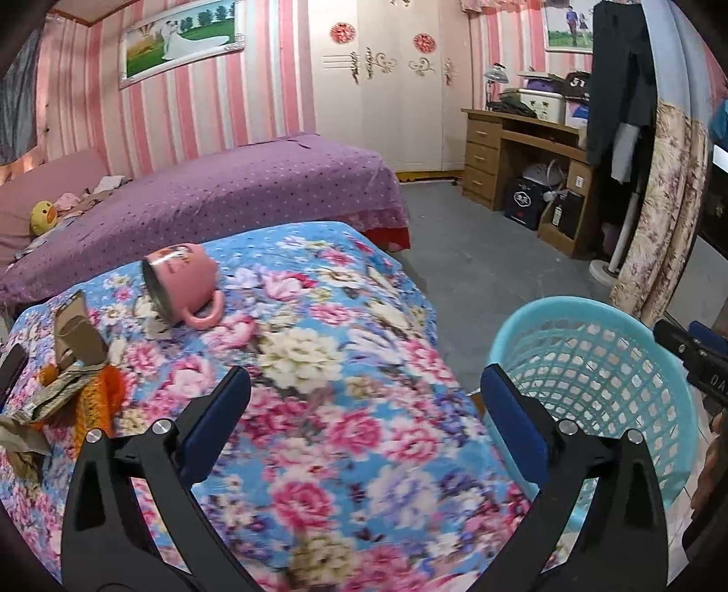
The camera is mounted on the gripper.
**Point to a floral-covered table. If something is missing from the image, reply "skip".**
x=345, y=355

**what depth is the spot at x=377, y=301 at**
27.1 centimeters

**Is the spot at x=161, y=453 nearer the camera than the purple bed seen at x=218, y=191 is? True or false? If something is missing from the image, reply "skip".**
true

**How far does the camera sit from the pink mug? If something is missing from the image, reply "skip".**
23.1 centimeters

